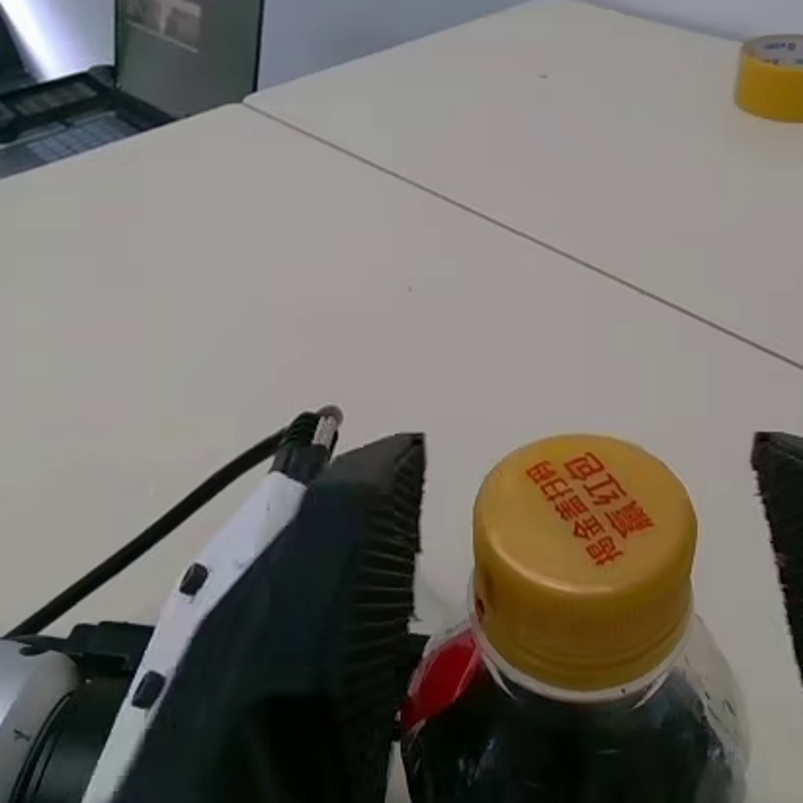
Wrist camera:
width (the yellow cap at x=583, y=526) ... 2.6 cm
